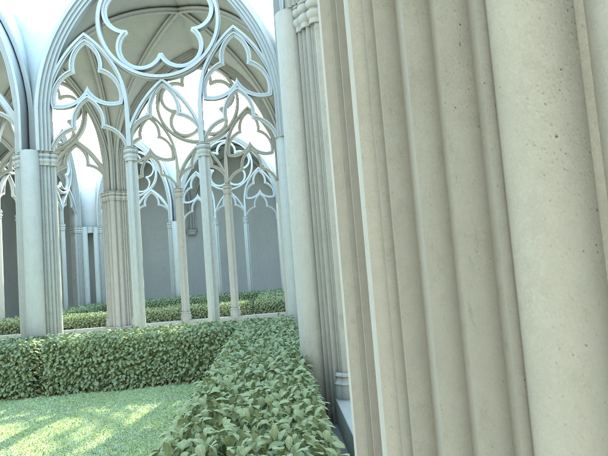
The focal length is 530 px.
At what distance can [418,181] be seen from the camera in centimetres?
85

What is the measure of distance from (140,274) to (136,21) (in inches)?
254

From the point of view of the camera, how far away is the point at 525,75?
0.75 meters

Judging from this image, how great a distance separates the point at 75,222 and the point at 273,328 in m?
17.0

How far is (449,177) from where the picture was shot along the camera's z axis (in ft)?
2.73

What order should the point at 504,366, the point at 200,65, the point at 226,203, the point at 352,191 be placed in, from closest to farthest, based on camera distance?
the point at 504,366, the point at 352,191, the point at 200,65, the point at 226,203

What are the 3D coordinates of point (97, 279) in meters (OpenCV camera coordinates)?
(-8.50, 2.13, 21.62)

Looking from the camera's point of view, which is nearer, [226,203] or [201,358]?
[201,358]

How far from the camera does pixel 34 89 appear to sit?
31.0ft

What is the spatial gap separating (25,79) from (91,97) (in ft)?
4.14

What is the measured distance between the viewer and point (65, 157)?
45.6ft

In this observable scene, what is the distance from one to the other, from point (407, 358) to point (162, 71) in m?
14.5

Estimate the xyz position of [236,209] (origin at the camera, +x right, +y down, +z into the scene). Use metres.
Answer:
(-3.41, -0.92, 26.63)

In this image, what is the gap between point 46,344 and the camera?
8.09 m

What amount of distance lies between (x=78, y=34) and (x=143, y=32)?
2.64m

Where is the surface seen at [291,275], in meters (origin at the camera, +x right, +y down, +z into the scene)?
(-0.21, 0.83, 9.22)

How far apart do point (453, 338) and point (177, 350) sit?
7.71 metres

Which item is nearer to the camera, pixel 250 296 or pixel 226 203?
pixel 226 203

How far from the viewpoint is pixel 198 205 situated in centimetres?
2655

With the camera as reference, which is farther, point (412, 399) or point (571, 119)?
point (412, 399)

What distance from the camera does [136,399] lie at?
726 centimetres

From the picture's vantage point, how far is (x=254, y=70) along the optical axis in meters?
13.4

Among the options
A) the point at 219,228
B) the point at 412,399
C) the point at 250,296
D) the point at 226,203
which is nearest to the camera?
the point at 412,399
